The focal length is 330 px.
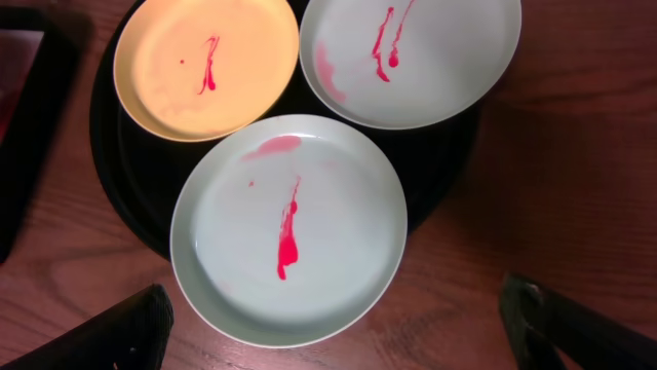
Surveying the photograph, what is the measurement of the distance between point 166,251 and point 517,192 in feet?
0.978

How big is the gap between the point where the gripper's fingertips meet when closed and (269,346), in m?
0.159

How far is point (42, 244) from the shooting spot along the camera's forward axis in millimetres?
314

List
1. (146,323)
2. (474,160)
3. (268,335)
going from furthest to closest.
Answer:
1. (474,160)
2. (268,335)
3. (146,323)

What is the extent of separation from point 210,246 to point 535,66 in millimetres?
328

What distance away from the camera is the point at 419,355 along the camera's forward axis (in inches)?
10.09

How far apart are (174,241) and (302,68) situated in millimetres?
183

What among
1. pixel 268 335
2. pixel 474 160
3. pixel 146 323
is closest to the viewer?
pixel 146 323

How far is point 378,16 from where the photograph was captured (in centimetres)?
30.8

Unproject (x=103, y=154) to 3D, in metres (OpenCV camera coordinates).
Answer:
(-0.208, -0.027, 0.310)

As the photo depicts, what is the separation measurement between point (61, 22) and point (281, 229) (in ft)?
1.181

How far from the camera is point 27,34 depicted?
0.361 m

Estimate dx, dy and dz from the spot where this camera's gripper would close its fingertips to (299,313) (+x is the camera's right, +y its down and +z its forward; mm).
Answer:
(-19, 62, 152)

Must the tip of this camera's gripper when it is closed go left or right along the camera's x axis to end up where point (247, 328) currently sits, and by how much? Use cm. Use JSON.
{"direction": "left", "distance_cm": 5.6}

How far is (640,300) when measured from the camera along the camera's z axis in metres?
0.249

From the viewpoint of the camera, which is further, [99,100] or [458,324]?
[99,100]

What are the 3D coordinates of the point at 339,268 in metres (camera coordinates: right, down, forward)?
(0.010, 0.065, 0.253)

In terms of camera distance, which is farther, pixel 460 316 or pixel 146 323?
pixel 460 316

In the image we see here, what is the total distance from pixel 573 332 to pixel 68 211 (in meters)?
0.391

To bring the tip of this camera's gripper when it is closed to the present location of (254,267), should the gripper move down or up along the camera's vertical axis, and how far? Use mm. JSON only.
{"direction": "down", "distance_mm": 32}

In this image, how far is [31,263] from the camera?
310mm

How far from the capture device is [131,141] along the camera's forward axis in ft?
1.064

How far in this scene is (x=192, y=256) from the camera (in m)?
0.268

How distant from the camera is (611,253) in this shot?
25.8cm

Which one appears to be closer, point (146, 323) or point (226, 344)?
point (146, 323)

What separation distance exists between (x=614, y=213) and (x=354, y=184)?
8.24 inches

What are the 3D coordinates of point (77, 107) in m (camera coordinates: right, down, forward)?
(-0.260, -0.080, 0.346)
